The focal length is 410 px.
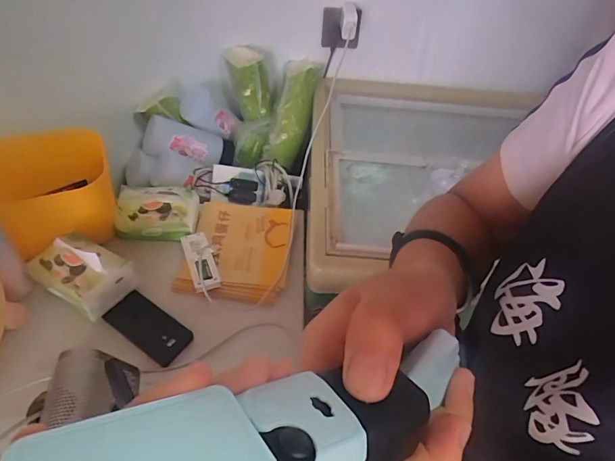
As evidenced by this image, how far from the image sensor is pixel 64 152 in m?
0.790

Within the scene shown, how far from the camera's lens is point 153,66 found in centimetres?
83.8

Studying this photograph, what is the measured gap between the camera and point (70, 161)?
32.08 inches

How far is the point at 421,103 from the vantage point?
1.021 meters

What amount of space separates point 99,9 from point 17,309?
1.536 feet

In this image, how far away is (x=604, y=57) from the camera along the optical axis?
9.58 inches

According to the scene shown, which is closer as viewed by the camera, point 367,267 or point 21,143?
point 367,267

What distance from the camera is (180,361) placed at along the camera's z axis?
62.6 cm

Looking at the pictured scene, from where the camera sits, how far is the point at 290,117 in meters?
0.962

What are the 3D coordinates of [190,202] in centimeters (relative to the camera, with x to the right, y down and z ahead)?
(-22.4, -5.4, 78.9)

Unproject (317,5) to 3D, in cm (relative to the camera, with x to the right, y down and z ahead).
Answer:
(2.5, -57.8, 105.5)

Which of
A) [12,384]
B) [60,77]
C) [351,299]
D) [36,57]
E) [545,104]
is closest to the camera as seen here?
[351,299]

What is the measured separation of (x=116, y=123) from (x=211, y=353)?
0.648 metres

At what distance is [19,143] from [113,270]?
0.307 metres

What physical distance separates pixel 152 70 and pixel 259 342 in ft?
1.964

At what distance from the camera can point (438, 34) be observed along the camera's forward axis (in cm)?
97.3

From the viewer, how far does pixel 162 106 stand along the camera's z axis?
36.23 inches

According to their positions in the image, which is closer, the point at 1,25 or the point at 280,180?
the point at 1,25

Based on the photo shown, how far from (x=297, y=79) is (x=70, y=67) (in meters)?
0.455

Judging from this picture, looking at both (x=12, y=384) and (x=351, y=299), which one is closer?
(x=351, y=299)

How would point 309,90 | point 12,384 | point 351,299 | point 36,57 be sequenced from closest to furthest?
point 351,299 < point 12,384 < point 36,57 < point 309,90

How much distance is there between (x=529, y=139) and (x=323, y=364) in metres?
0.251

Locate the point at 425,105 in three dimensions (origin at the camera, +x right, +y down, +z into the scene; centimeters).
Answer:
(29.3, -31.0, 102.2)
